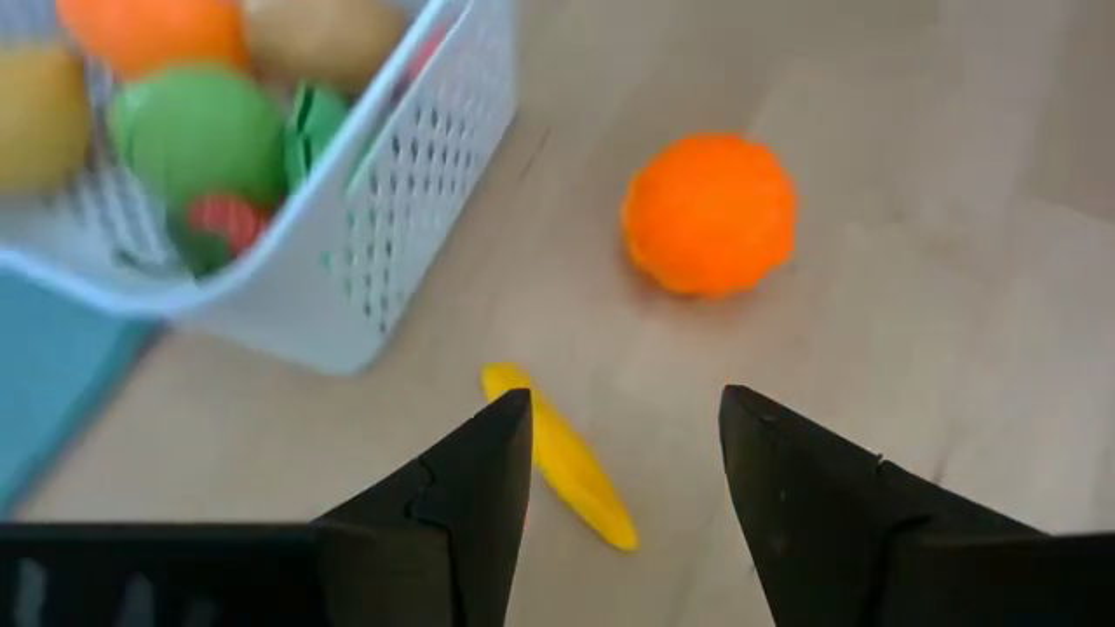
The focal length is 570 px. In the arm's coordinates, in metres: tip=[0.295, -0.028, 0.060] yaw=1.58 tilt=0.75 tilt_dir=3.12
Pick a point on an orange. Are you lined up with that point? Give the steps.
Orange: pixel (709, 202)
Going straight down, the gripper lands at: (594, 465)
Offset right in the picture ~ 0.034 m
Offset up in the picture ~ 0.069 m
Picture right, in the arm's axes = (cos(yaw), sin(yaw)) = (cos(1.58), sin(1.58)) = (-0.009, 1.000)
Picture up, in the arm's axes = (-sin(yaw), cos(yaw)) = (-1.000, -0.009)
Move = offset right * picture right + offset up * picture up = 0.034 * (-0.009, 1.000) + 0.069 * (-1.000, -0.009) = (-0.069, 0.033) m
Target = tip + move = (0.295, -0.028) + (-0.069, 0.033) = (0.226, 0.005) m
Length of the move = sqrt((-0.069)**2 + 0.033**2) = 0.076 m
Lined up (within 0.02 m)? 0.076 >= 0.02, so no
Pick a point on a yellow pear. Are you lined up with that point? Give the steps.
Yellow pear: pixel (44, 101)
Going straight down, the gripper lands at: (594, 465)
Offset right in the picture ~ -0.175 m
Offset up in the picture ~ 0.110 m
Picture right, in the arm's axes = (cos(yaw), sin(yaw)) = (cos(1.58), sin(1.58)) = (-0.009, 1.000)
Picture up, in the arm's axes = (-sin(yaw), cos(yaw)) = (-1.000, -0.009)
Move = offset right * picture right + offset up * picture up = -0.175 * (-0.009, 1.000) + 0.110 * (-1.000, -0.009) = (-0.108, -0.176) m
Target = tip + move = (0.295, -0.028) + (-0.108, -0.176) = (0.187, -0.204) m
Length of the move = sqrt((-0.108)**2 + (-0.176)**2) = 0.206 m
Lined up (within 0.02 m)? 0.206 >= 0.02, so no
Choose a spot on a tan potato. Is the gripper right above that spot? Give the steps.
Tan potato: pixel (319, 40)
Going straight down, the gripper lands at: (594, 465)
Offset right in the picture ~ -0.090 m
Offset up in the picture ~ 0.135 m
Picture right, in the arm's axes = (cos(yaw), sin(yaw)) = (cos(1.58), sin(1.58)) = (-0.009, 1.000)
Picture up, in the arm's axes = (-sin(yaw), cos(yaw)) = (-1.000, -0.009)
Move = offset right * picture right + offset up * picture up = -0.090 * (-0.009, 1.000) + 0.135 * (-1.000, -0.009) = (-0.134, -0.091) m
Target = tip + move = (0.295, -0.028) + (-0.134, -0.091) = (0.161, -0.119) m
Length of the move = sqrt((-0.134)**2 + (-0.091)**2) = 0.162 m
Lined up (within 0.02 m)? 0.162 >= 0.02, so no
